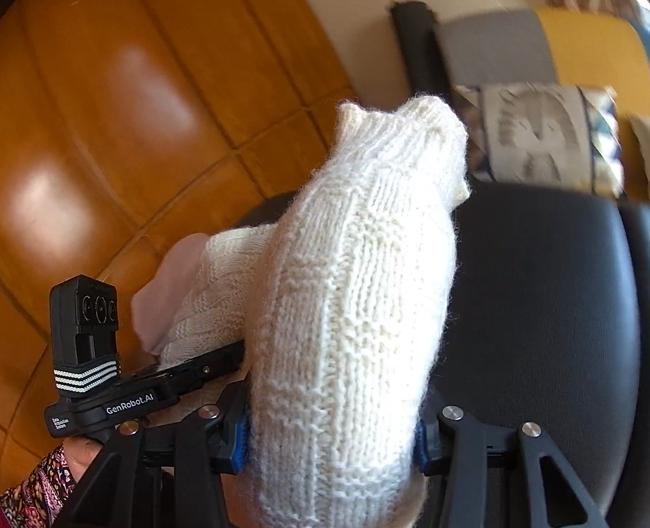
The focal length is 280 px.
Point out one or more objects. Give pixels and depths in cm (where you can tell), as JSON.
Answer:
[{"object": "floral sleeve", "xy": [39, 493]}, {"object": "patterned cushion", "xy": [540, 132], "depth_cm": 52.5}, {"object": "orange leather panel", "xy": [107, 124]}]

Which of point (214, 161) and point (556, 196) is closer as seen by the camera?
point (556, 196)

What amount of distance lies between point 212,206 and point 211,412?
2.689 feet

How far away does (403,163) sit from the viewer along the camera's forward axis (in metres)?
0.105

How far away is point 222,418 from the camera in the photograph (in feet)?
0.235

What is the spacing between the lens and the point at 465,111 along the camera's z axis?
0.645 metres

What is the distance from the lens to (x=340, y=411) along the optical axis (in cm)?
6.6

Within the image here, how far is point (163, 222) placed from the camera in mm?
678

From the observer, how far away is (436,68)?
0.694 metres

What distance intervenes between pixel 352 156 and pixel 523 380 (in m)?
0.238

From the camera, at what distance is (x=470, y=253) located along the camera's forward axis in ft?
1.100

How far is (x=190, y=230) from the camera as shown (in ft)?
2.446

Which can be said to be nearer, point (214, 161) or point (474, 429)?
point (474, 429)

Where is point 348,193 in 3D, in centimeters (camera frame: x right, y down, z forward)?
(0.8, -2.4, 9.5)

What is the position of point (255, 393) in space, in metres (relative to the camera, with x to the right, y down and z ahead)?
(-0.022, 0.040, 0.079)

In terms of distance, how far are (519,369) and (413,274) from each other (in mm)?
214

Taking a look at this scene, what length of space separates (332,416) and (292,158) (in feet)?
3.593
